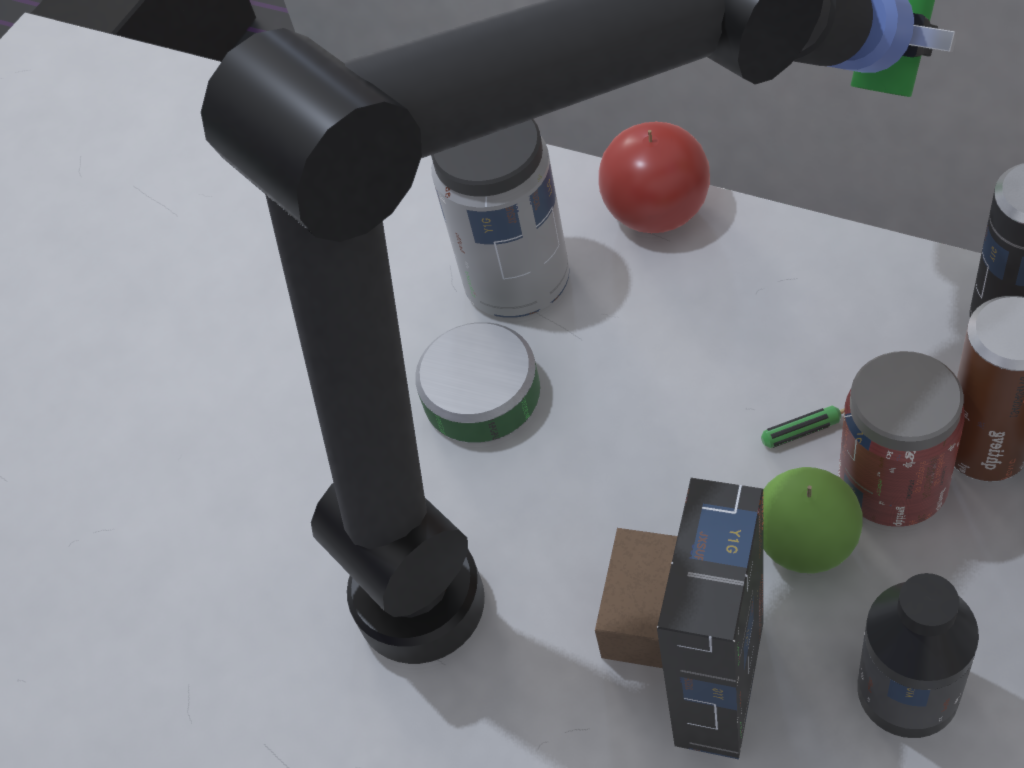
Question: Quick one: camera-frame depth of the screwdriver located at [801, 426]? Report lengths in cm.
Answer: about 90.6 centimeters

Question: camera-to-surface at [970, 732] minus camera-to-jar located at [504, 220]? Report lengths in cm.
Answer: about -12.7 centimeters

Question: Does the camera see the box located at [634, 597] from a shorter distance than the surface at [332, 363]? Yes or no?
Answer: no

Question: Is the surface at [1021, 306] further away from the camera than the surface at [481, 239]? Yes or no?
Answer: no

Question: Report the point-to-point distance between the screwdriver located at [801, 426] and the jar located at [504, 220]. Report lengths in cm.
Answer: about 24.1 centimeters

